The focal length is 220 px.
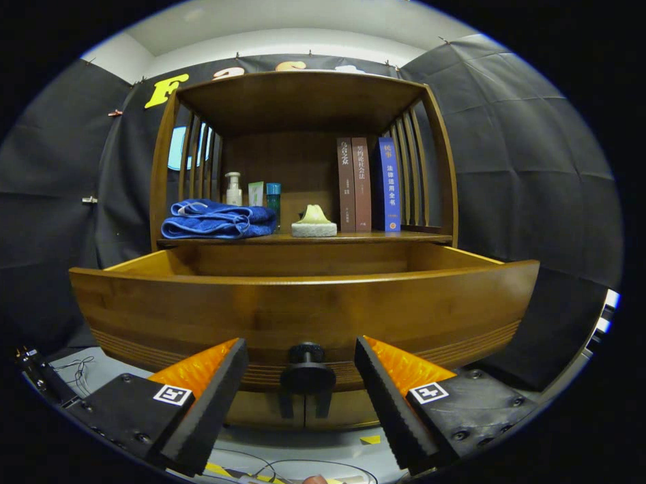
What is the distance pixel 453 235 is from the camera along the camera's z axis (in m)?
0.347

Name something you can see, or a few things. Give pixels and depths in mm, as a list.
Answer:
- wooden drawer [304, 304]: 138 mm
- white pump bottle [233, 189]: 548 mm
- teal bottle [273, 197]: 560 mm
- top shelf [299, 92]: 395 mm
- folded blue towel [217, 221]: 329 mm

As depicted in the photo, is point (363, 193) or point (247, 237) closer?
point (247, 237)

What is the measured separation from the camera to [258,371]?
0.456ft

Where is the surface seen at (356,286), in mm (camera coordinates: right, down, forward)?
(22, 33, 140)

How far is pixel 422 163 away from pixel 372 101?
0.718ft

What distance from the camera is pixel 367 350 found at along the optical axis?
0.115m

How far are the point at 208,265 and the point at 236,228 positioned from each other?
0.202 meters

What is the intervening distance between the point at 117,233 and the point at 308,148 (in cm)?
116.0

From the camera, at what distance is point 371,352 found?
0.368ft

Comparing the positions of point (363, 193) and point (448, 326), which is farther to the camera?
point (363, 193)

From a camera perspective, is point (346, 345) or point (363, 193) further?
point (363, 193)

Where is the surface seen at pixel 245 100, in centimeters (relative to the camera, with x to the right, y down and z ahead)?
(-17.2, -39.1, 40.5)

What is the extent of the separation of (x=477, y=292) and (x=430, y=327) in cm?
5.5

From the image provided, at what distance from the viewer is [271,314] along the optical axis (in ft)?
0.449

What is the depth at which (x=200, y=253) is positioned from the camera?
1.482 feet

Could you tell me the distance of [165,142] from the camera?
0.987ft

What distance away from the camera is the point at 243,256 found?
464 millimetres
